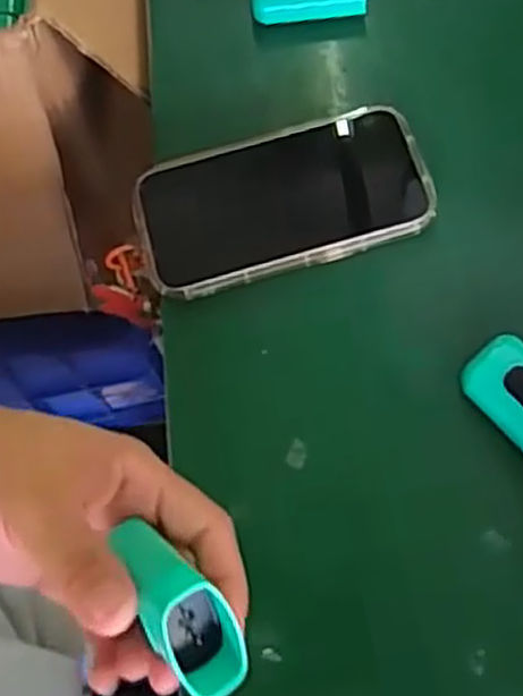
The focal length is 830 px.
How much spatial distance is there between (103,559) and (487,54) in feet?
1.209

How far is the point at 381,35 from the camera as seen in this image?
482 mm

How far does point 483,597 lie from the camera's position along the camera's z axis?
0.385 m

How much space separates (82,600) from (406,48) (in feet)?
1.179

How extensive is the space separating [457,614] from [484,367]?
107mm

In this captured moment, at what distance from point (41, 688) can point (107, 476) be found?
0.182m

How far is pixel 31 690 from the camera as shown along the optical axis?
0.440 meters

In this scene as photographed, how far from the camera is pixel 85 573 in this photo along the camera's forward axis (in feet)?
0.930

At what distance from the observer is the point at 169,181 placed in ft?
1.436

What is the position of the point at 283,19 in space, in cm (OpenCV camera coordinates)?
(1.3, -19.4, 46.6)

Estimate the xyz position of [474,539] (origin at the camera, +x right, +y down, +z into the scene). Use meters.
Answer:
(0.096, 0.082, 0.390)

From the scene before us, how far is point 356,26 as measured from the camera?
47.8 cm

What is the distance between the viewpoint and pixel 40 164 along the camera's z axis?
0.461 m

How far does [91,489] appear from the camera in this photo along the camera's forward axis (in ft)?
1.026

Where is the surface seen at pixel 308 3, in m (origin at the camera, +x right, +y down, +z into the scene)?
(0.027, -0.202, 0.460)

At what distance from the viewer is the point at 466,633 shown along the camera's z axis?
38.3cm
